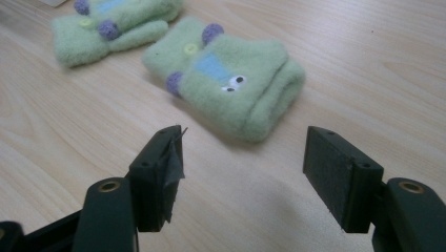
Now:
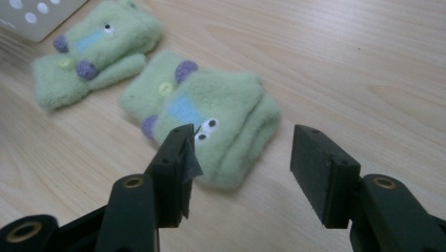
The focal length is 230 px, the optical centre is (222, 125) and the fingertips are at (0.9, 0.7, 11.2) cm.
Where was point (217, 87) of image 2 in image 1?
[244, 49]
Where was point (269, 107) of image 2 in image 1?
[295, 68]
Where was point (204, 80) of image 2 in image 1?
[231, 42]
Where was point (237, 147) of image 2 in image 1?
[266, 99]
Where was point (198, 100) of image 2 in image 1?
[225, 59]
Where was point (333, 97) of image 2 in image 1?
[350, 69]
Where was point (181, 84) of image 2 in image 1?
[208, 44]
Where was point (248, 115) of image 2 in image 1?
[277, 71]
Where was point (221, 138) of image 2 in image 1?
[251, 89]
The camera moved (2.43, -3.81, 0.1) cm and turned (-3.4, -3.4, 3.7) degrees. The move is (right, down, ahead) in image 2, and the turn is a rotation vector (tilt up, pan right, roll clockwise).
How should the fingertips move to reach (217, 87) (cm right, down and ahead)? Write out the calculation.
Match in image 1: (244, 49)
Lens distortion: small
With the camera's turn undone = (244, 49) rotated by (3.4, 3.4, -3.7) degrees = (253, 31)
Parallax in y = 31 - 87 = -56 px
Pixels from centre = 31 - 125 = -94 px
Depth = (focal length * move down - pixels from centre * move ahead) / parallax = (230 * (-3.81) - (-94) * 0.1) / (-56) = (-876.3 - (-9.4)) / (-56) = -866.9 / (-56) = 15.5 cm
Right of the camera = (x - centre x) * depth / focal length = (217 - 222) * 15.5 / 230 = -0.3 cm
Down from the camera = (y - centre y) * depth / focal length = (87 - 125) * 15.5 / 230 = -2.6 cm
From the fingertips = (right, down, depth) - fingertips = (-0.3, -2.6, 15.5) - (0.9, 0.7, 11.2) = (-1.2, -3.3, 4.3) cm
Between the fingers? no
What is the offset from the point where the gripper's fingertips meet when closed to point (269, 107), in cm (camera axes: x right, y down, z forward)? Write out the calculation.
Match in image 1: (295, 68)
Lens distortion: small
With the camera's turn undone = (295, 68) rotated by (3.4, 3.4, -3.7) degrees = (307, 47)
Parallax in y = 47 - 107 = -60 px
Pixels from centre = 47 - 125 = -78 px
Depth = (focal length * move down - pixels from centre * move ahead) / parallax = (230 * (-3.81) - (-78) * 0.1) / (-60) = (-876.3 - (-7.8)) / (-60) = -868.5 / (-60) = 14.5 cm
Right of the camera = (x - centre x) * depth / focal length = (269 - 222) * 14.5 / 230 = 3.0 cm
Down from the camera = (y - centre y) * depth / focal length = (107 - 125) * 14.5 / 230 = -1.1 cm
From the fingertips = (right, down, depth) - fingertips = (3.0, -1.1, 14.5) - (0.9, 0.7, 11.2) = (2.1, -1.8, 3.3) cm
Between the fingers? no
